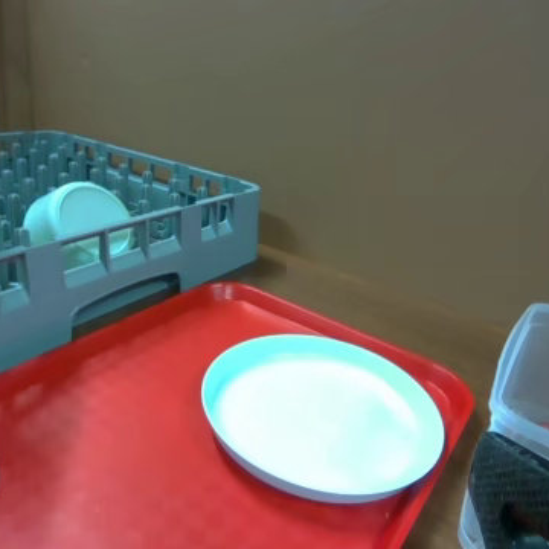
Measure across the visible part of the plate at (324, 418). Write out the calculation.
Actual span ≈ 17.9 cm
Edge pixels: (201, 389), (441, 449)
Span in pixels = √((441 - 201)² + (449 - 389)²) = 247 px
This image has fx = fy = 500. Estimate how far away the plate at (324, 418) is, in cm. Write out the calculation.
Distance = focal length × actual span / span in pixels = 500 × 17.9 / 247 = 36.2 cm
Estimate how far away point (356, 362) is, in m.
0.450
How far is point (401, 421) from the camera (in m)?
0.388
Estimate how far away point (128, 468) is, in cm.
32.9
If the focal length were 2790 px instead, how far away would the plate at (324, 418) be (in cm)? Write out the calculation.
Distance = focal length × actual span / span in pixels = 2790 × 17.9 / 247 = 202.2 cm
